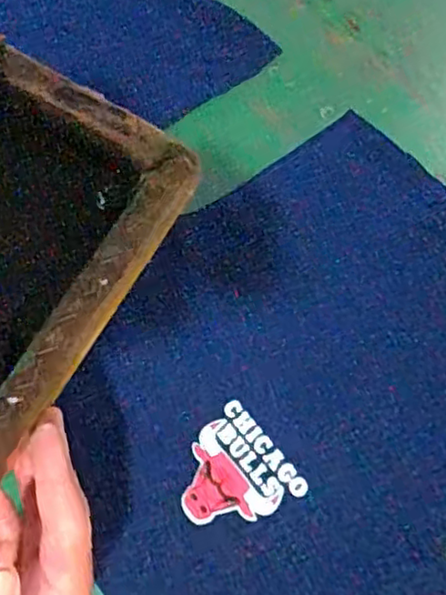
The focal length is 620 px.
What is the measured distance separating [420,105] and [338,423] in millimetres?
351

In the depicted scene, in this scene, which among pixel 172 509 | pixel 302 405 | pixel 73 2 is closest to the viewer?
pixel 172 509

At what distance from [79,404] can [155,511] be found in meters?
0.10

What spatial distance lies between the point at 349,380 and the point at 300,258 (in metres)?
0.11

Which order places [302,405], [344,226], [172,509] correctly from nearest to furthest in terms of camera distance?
[172,509] → [302,405] → [344,226]

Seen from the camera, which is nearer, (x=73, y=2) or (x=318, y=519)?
(x=318, y=519)

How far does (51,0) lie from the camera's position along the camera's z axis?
679mm

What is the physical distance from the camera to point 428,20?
0.72 meters

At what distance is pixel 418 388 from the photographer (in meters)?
0.57

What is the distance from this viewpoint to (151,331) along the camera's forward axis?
52.8 centimetres

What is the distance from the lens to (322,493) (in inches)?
20.56

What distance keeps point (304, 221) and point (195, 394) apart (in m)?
0.19

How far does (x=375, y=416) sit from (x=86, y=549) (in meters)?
0.31

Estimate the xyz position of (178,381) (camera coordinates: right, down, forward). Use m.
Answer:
(-0.039, 0.065, 0.527)

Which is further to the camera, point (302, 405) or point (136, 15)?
point (136, 15)

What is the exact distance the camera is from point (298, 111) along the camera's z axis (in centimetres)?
65.7

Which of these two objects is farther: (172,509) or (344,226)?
(344,226)

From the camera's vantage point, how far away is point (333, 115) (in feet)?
2.18

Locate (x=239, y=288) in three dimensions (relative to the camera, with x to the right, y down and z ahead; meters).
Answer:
(0.012, -0.011, 0.564)

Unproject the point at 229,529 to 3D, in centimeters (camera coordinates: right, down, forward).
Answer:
(0.0, 16.4, 49.8)

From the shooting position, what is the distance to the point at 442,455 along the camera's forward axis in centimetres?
55.7

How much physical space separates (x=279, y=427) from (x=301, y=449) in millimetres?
23

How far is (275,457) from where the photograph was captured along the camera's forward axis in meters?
0.52
